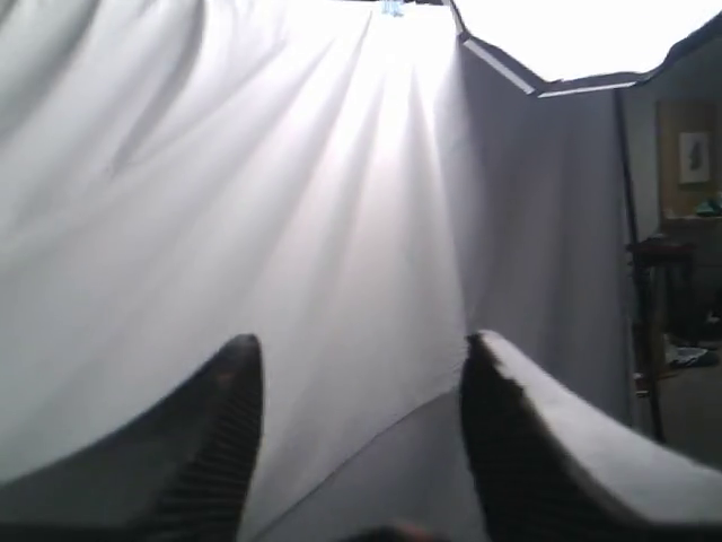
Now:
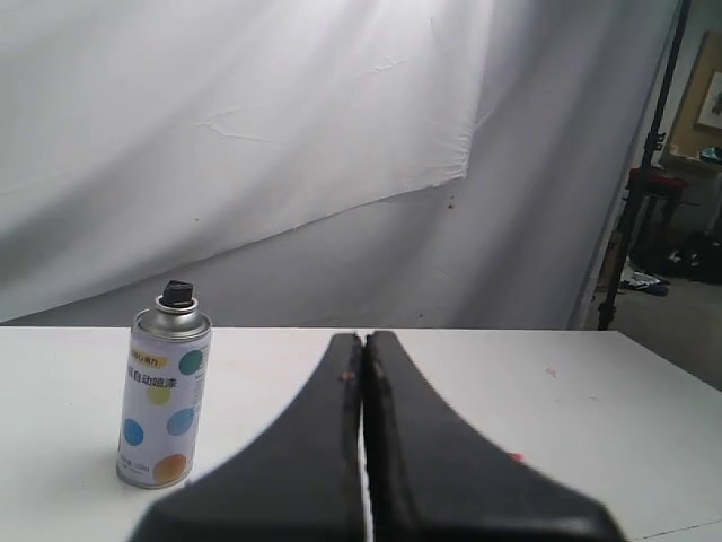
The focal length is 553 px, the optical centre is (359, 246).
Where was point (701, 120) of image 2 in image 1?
[683, 179]
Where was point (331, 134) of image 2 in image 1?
[334, 376]
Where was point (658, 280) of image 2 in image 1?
[705, 350]
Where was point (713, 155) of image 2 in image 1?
[709, 208]
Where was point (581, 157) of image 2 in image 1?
[578, 311]
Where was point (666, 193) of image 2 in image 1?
[679, 260]
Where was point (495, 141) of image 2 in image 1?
[491, 326]
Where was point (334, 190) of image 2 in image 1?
[351, 425]
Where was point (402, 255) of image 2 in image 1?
[436, 464]
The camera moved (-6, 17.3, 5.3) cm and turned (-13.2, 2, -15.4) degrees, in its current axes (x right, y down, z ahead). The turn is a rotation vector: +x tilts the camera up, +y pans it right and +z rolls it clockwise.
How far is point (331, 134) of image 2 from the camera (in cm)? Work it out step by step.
Same point in image 1: (334, 376)
Lens distortion: small
Without the rotation = (334, 376) rotated by (13.2, -2, 15.4) degrees = (300, 234)
Shift in y = 234 − 134 = 100 px
Pixels from centre = 234 − 246 = -12 px
Depth = (focal length × move down − pixels from centre × move ahead) ÷ shift = (553 × 17.3 − (-12) × 5.3) ÷ 100 = (9566.9 − (-63.6)) ÷ 100 = 9630.5 ÷ 100 = 96.3 cm
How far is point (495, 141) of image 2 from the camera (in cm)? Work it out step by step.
Same point in image 1: (491, 326)
Lens distortion: small
Without the rotation = (491, 326) rotated by (13.2, -2, 15.4) degrees = (461, 228)
Shift in y = 228 − 141 = 87 px
Pixels from centre = 228 − 246 = -18 px
Depth = (focal length × move down − pixels from centre × move ahead) ÷ shift = (553 × 17.3 − (-18) × 5.3) ÷ 87 = (9566.9 − (-95.4)) ÷ 87 = 9662.3 ÷ 87 = 111.1 cm
